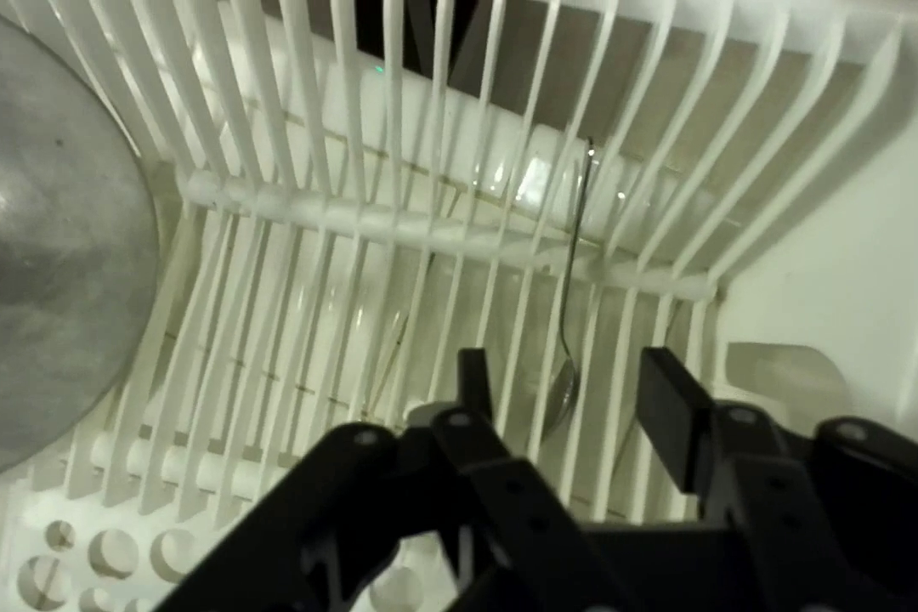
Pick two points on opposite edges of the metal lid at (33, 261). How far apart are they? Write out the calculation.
True size ≈ 14.1 cm
Edges: (33, 38), (33, 454)
Size in the image = 454 − 38 = 416 px
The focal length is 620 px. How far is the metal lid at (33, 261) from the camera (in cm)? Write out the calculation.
Distance from the camera = focal length × true size ÷ size in the image = 620 × 14.1 ÷ 416 = 21.0 cm
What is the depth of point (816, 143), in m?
0.196
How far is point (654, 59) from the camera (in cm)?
17.5
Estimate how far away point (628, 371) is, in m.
0.273
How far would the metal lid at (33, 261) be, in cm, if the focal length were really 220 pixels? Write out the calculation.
Distance from the camera = focal length × true size ÷ size in the image = 220 × 14.1 ÷ 416 = 7.5 cm
